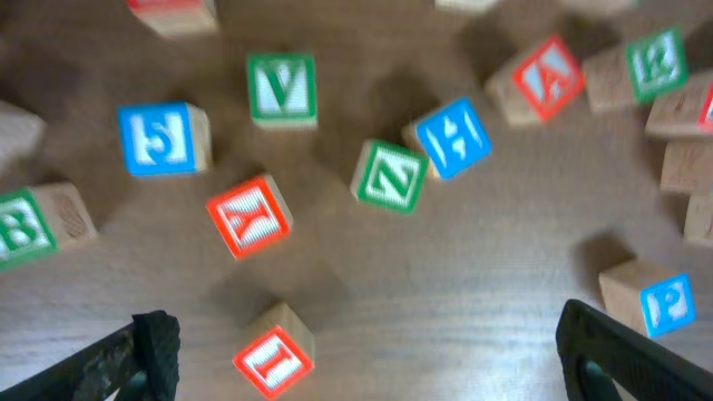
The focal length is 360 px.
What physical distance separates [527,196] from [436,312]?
0.295 ft

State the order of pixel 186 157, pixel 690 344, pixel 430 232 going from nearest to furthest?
pixel 186 157 < pixel 430 232 < pixel 690 344

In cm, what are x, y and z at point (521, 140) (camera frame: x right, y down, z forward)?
(9.8, -3.6, 21.4)

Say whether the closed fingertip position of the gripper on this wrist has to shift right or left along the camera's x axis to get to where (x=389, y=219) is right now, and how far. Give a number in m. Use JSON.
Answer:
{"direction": "right", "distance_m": 0.020}

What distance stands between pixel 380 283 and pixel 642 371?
159 mm

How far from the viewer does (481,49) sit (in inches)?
8.02

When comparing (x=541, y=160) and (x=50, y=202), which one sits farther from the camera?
(x=541, y=160)

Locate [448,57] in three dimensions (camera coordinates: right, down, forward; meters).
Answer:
(0.051, -0.081, 0.202)

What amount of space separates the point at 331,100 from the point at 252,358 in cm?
14.1

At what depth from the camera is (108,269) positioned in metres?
0.197

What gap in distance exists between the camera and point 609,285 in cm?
22.5

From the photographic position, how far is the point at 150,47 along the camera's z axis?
0.185 meters

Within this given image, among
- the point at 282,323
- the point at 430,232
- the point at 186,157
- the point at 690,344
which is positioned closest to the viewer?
the point at 186,157

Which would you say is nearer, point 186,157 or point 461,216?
point 186,157

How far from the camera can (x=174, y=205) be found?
19.6 cm

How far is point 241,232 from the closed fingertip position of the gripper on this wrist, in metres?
0.096

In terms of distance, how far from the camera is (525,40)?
0.206 meters

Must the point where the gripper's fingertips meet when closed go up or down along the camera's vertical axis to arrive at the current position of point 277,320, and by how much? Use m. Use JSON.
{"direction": "down", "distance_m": 0.028}

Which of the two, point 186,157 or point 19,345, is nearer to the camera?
point 186,157

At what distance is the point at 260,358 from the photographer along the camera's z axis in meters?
0.182

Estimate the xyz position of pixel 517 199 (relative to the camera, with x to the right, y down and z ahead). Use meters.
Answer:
(0.097, -0.001, 0.219)

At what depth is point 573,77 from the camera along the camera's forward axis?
7.07 inches

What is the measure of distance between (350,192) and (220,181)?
0.236ft

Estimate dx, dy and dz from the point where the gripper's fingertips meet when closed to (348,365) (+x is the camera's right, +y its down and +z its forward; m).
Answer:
(-0.004, 0.067, 0.125)

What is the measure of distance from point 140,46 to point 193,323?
0.152m

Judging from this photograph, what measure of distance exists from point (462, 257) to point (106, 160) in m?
0.207

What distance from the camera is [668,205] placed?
23.1 cm
